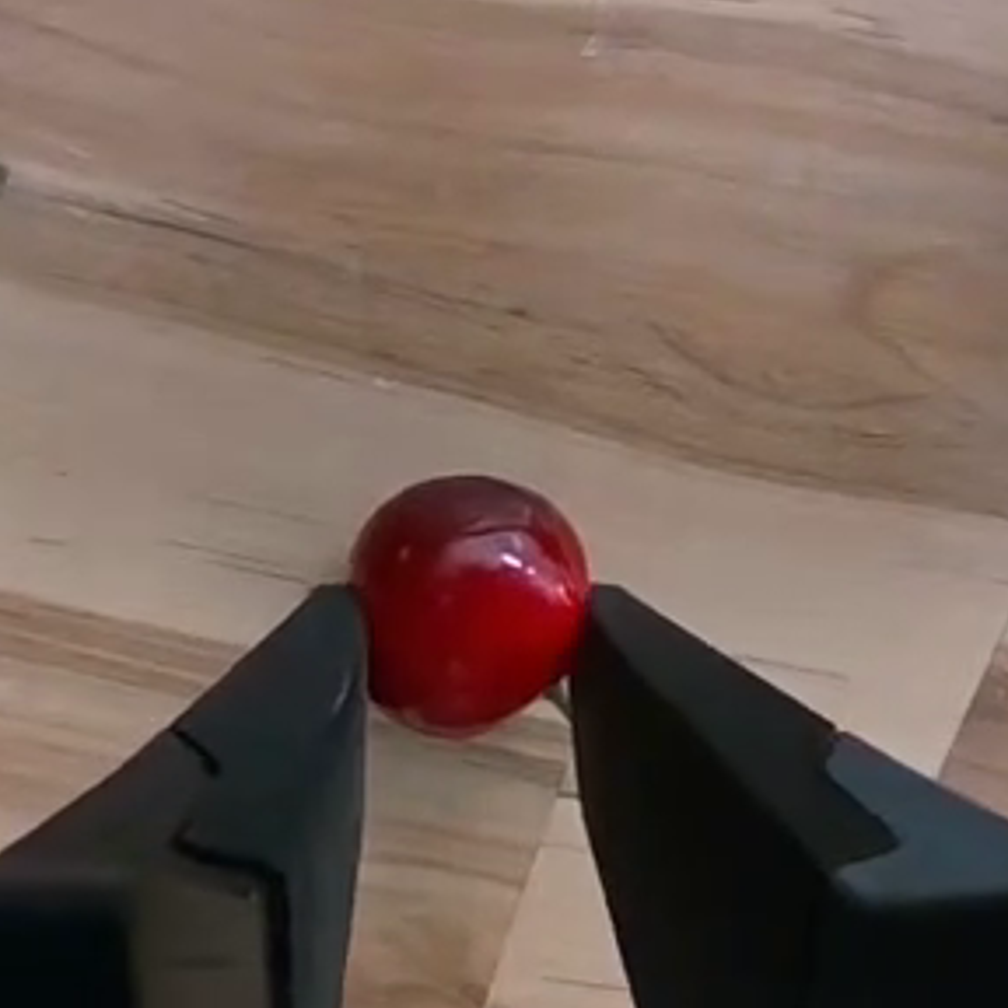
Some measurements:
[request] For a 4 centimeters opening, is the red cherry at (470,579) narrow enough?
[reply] Yep.
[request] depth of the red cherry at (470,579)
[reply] 9.5 centimeters.
